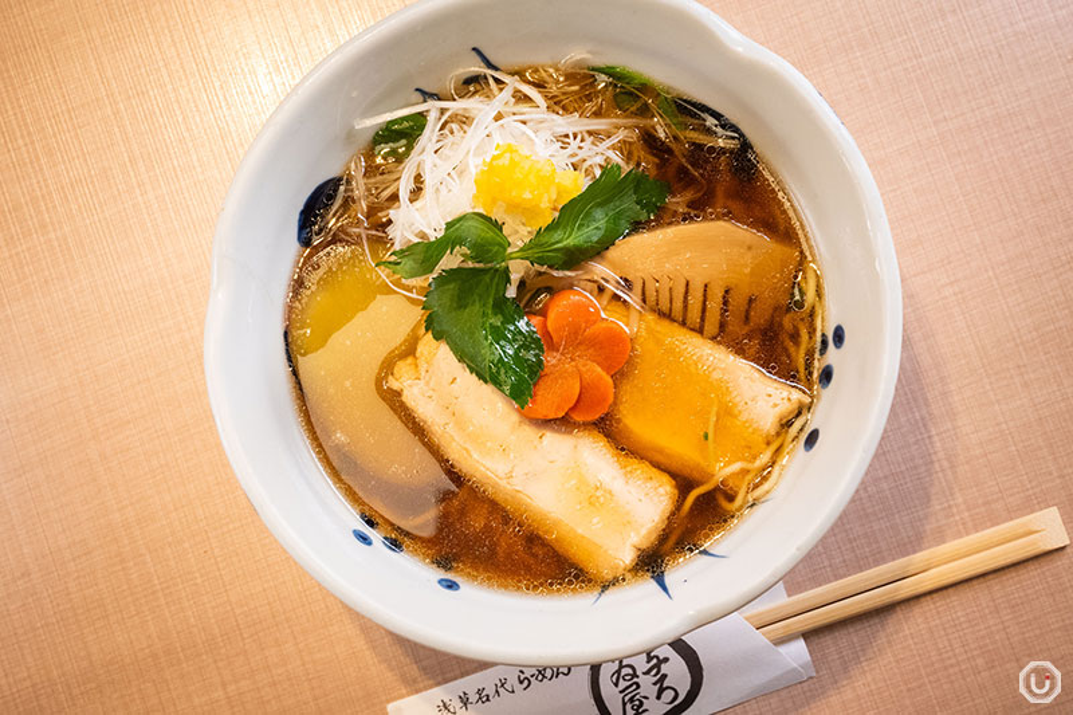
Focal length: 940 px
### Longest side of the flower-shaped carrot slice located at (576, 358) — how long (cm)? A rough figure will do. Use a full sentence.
A ruler laid along the flower-shaped carrot slice located at (576, 358) would read about 4 cm.

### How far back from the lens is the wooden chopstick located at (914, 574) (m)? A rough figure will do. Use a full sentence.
In camera coordinates, the wooden chopstick located at (914, 574) has a depth of 0.30 m.

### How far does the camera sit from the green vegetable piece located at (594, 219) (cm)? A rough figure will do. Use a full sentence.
Looking through the camera, the green vegetable piece located at (594, 219) is about 28 cm away.

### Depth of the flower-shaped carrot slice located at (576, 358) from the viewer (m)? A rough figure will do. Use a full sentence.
The z-distance from the camera to the flower-shaped carrot slice located at (576, 358) is 0.29 m.

